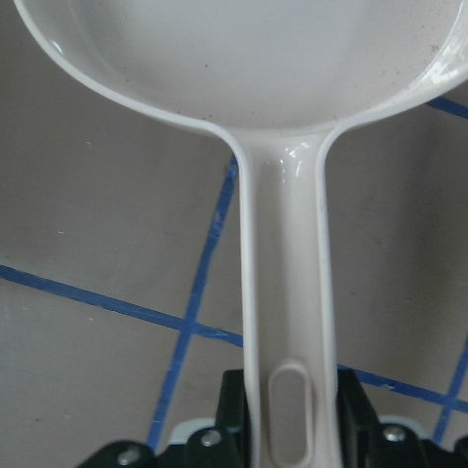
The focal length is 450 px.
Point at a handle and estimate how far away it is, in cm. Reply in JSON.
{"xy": [290, 365], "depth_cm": 14.8}
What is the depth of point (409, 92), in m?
0.193
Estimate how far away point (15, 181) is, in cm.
33.4
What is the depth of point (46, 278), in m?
0.343
